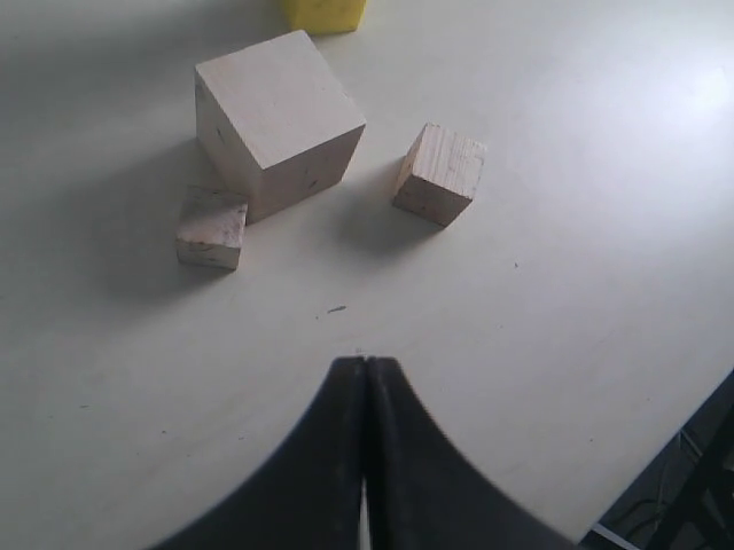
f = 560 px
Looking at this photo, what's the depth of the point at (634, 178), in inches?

20.0 inches

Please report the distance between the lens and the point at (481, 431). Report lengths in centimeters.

38.6 centimeters

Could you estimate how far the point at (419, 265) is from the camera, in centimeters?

42.2 centimeters

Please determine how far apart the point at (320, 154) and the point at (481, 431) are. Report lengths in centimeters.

21.5 centimeters

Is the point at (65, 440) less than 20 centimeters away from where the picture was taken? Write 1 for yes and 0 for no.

0

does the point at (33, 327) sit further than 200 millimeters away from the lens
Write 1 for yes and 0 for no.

1

